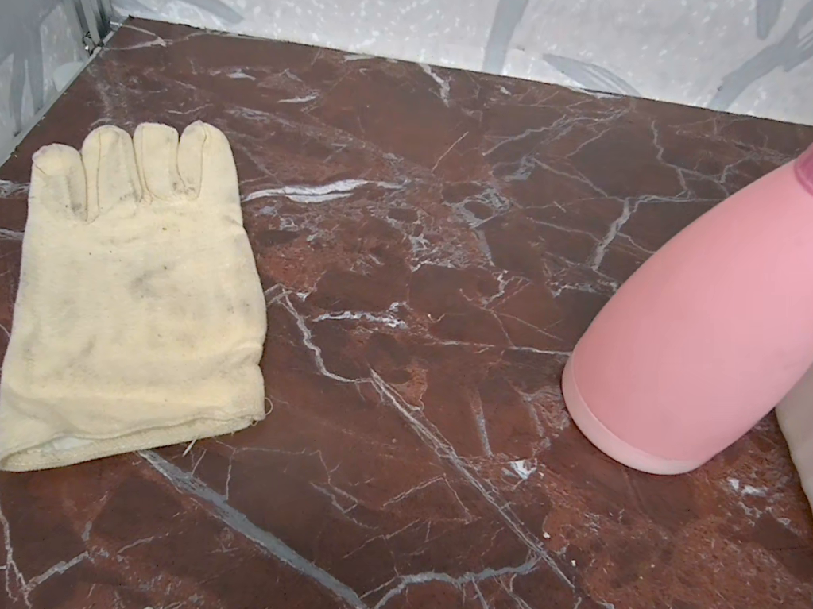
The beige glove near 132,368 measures 141 mm across.
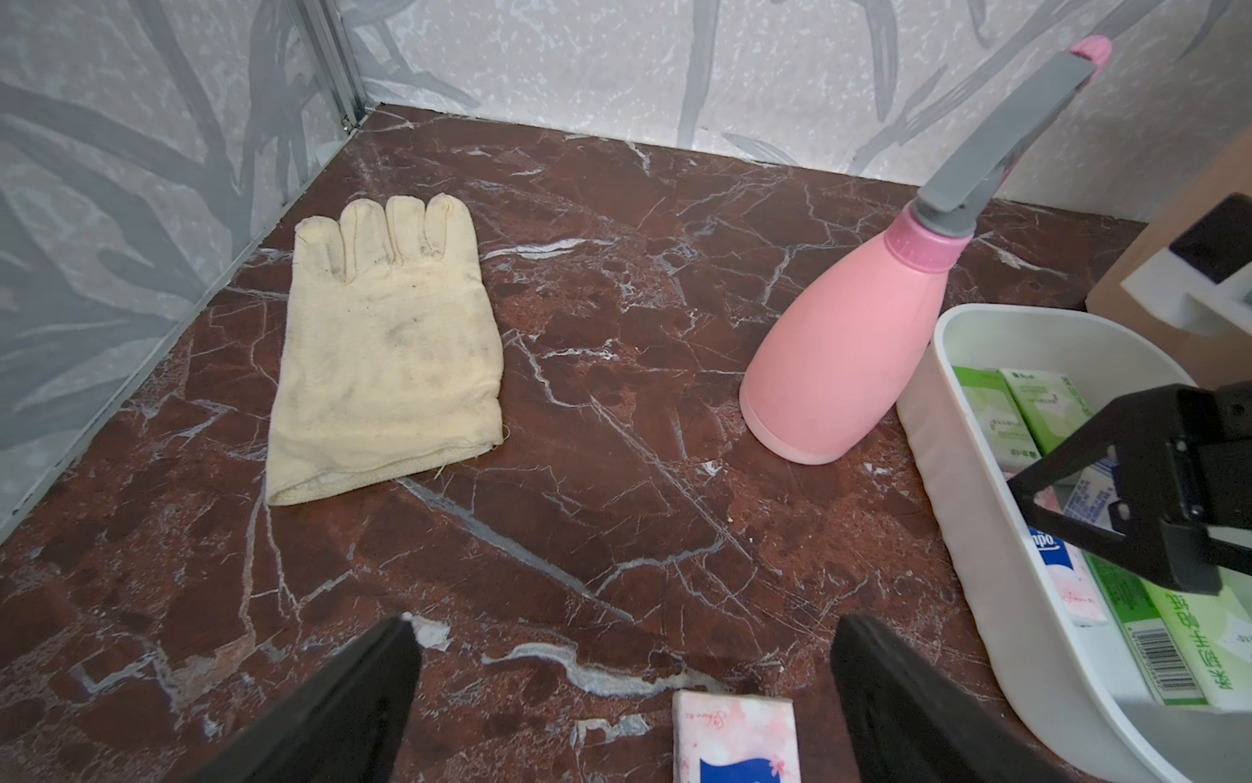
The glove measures 143 mm across.
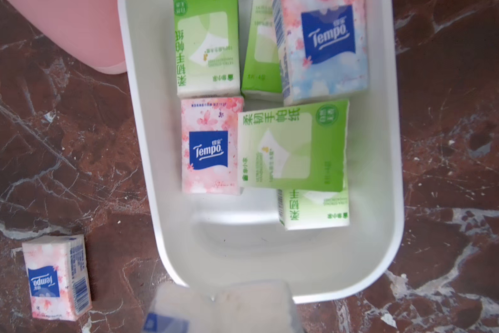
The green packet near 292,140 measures 71 mm across.
